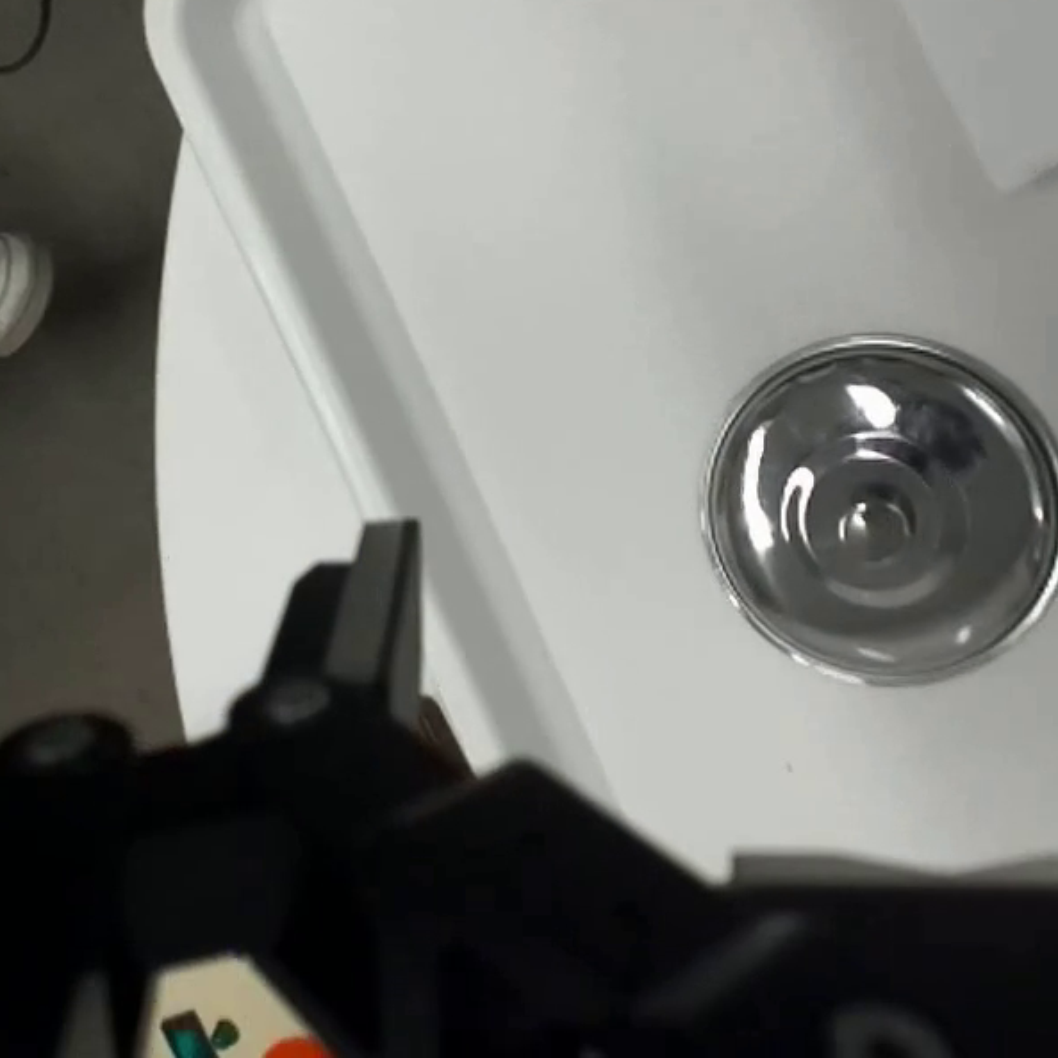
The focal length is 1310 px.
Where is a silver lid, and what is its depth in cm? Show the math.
Position in the image: (884, 480)
Edge pixels: (743, 399), (1030, 622)
Apparent size = √((1030 - 743)² + (622 - 399)²) = 363 px
True size ≈ 9.4 cm
Distance from the camera = focal length · true size / apparent size = 1310 · 9.4 / 363 = 33.9 cm
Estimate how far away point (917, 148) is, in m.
0.331
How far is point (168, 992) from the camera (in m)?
0.451
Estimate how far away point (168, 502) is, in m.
0.437
